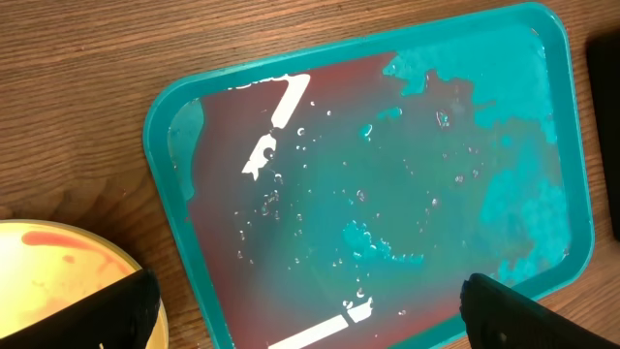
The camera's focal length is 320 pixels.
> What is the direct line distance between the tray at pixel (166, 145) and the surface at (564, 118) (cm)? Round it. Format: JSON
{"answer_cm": 40}
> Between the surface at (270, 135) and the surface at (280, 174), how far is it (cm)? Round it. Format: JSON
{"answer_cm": 3}
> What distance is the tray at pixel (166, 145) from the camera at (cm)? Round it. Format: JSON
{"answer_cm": 24}
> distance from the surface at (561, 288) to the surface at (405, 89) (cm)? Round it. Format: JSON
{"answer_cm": 31}
